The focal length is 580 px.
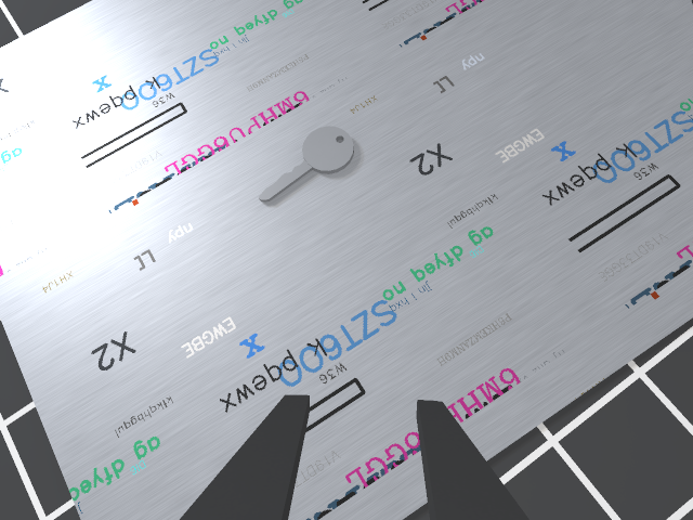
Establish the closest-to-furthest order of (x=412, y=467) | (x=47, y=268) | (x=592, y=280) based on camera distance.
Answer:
(x=412, y=467) → (x=592, y=280) → (x=47, y=268)

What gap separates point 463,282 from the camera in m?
0.26

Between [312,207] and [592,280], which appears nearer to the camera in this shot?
[592,280]

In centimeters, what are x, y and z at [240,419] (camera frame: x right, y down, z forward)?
(-4.4, 6.7, 24.2)

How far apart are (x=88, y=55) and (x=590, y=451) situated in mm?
318

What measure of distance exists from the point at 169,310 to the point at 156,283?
0.050ft

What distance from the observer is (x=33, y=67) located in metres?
0.32

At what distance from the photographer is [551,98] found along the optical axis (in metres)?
0.29

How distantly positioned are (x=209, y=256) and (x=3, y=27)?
0.20 meters

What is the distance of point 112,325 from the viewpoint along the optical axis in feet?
0.86

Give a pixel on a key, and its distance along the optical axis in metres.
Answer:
(316, 158), 0.281 metres

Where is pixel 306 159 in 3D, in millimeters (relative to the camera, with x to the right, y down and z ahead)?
(-19, -49, 281)

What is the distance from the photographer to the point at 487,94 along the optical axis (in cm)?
29.0

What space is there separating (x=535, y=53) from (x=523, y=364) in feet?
0.53

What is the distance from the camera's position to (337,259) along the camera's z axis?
0.868 feet

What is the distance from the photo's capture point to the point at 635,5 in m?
0.30

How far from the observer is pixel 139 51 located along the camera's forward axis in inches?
12.53

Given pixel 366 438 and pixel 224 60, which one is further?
pixel 224 60
